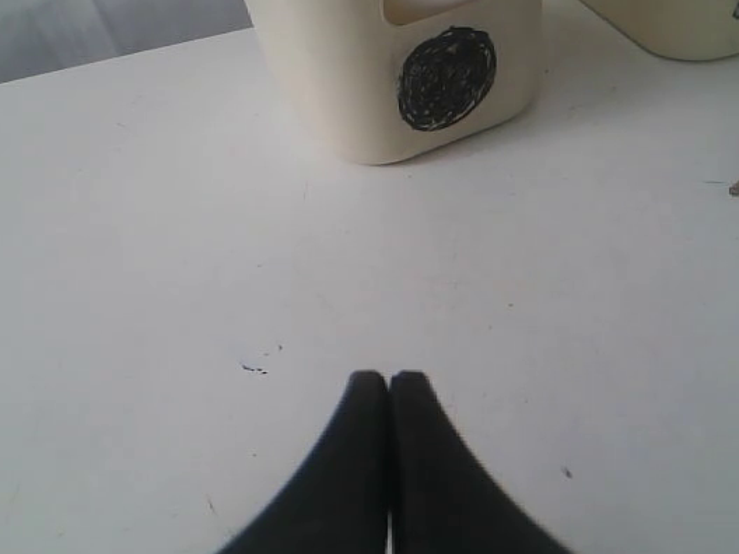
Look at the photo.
[request] From the camera's point of view, how much farther is the spot at (531, 94) than the spot at (508, 273)? Answer in a sentence.
[reply] The depth of the spot at (531, 94) minus the depth of the spot at (508, 273) comes out to 10.6 centimetres.
[request] From the camera's point of view, how much farther is the spot at (296, 203) than the spot at (207, 349)? Answer in a sentence.
[reply] The depth of the spot at (296, 203) minus the depth of the spot at (207, 349) comes out to 8.8 centimetres.
[request] From the camera's point of view, how much farther is the spot at (286, 238) than the spot at (641, 256)? Answer in a sentence.
[reply] The depth of the spot at (286, 238) minus the depth of the spot at (641, 256) comes out to 6.6 centimetres.
[request] Range to the spot at (578, 80)? Answer in a sentence.
[reply] The spot at (578, 80) sits 50.6 centimetres from the camera.
[request] The spot at (641, 256) to the spot at (286, 238), how far? Answer in a sentence.
[reply] The distance separating the spot at (641, 256) and the spot at (286, 238) is roughly 20.5 centimetres.
